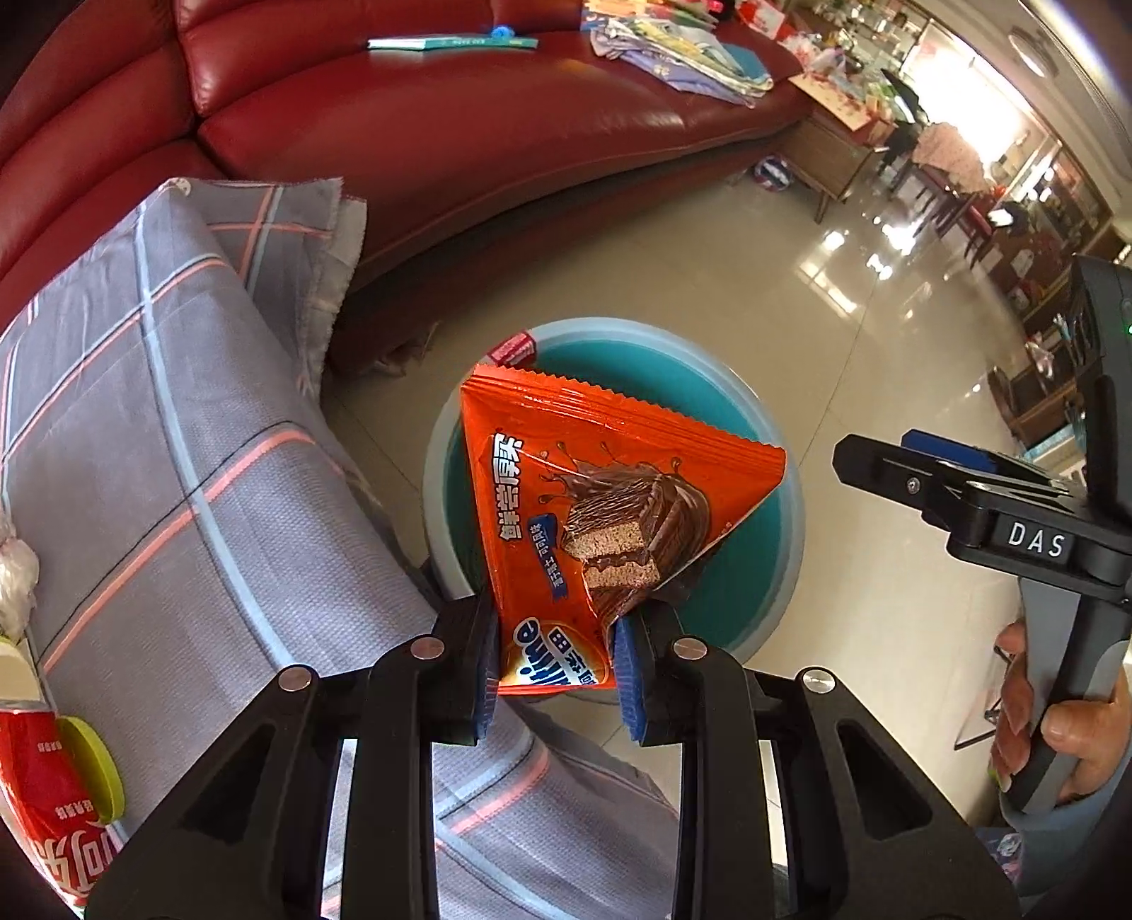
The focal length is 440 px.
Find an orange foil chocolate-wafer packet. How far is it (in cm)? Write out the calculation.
Location: (599, 490)
Opposite edges: (480, 531), (753, 509)
Span in the image = √((753 - 480)² + (531 - 509)²) = 274 px
Actual span ≈ 6.0 cm
Distance from the camera = focal length · actual span / span in the image = 440 · 6.0 / 274 = 9.6 cm
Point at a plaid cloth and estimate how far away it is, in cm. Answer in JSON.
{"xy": [194, 512], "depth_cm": 13.3}
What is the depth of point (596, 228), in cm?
73.4
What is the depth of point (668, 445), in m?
0.089
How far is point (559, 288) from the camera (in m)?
0.849
